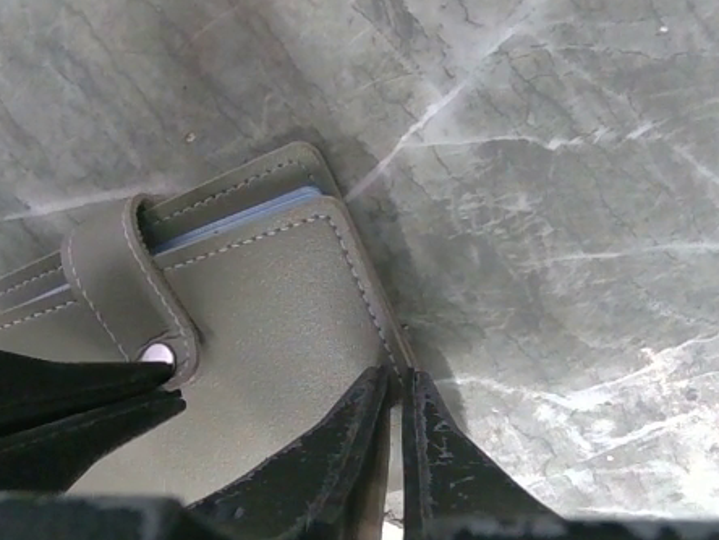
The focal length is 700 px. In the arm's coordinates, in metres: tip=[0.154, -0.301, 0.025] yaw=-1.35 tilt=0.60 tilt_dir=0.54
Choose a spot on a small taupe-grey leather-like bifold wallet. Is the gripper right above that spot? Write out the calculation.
Small taupe-grey leather-like bifold wallet: pixel (219, 273)
Spot straight below the gripper: (414, 355)
Offset right in the image ≈ -0.045 m
Offset up in the image ≈ 0.019 m
Image right, in the arm's axes = (cos(yaw), sin(yaw)) = (cos(-1.35), sin(-1.35)) = (0.219, -0.976)
Image up, in the arm's axes = (-sin(yaw), cos(yaw)) = (0.976, 0.219)
Move = offset right × image right + offset up × image up = -0.045 × (0.219, -0.976) + 0.019 × (0.976, 0.219) = (0.009, 0.048) m
Target = tip + move = (0.154, -0.301) + (0.009, 0.048) = (0.163, -0.253) m
Length of the move = √(0.009² + 0.048²) = 0.049 m
Lined up (within 0.02 m)? 0.049 ≥ 0.02, so no
